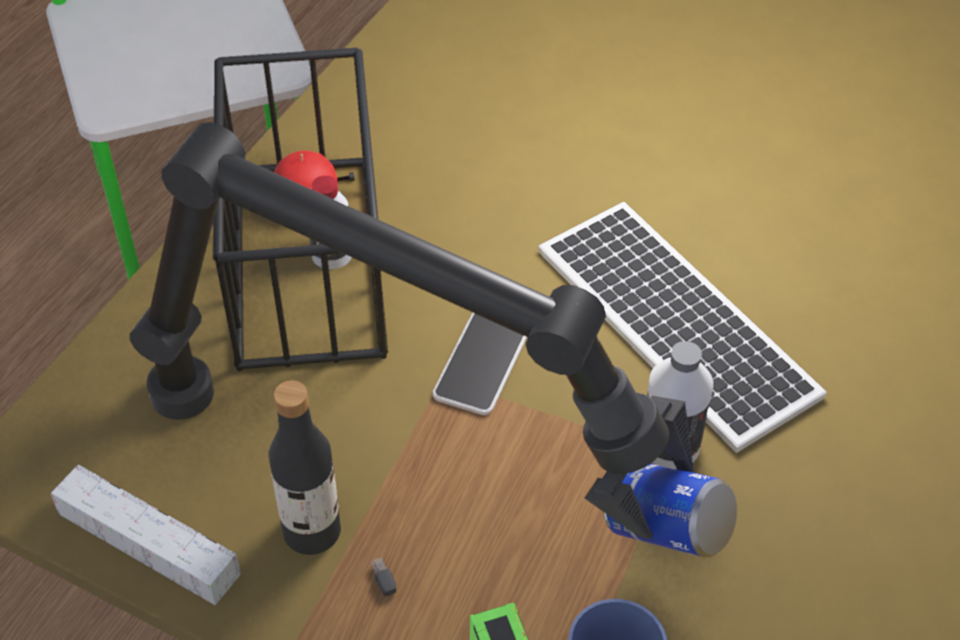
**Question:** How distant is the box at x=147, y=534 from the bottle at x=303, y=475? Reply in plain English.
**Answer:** 19 cm or so.

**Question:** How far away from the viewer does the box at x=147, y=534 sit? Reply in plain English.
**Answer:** 146 cm from the camera.

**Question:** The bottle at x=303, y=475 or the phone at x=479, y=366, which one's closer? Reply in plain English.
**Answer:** The bottle sits closer.

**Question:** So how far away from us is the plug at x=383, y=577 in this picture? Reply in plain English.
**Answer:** I'd estimate 146 cm.

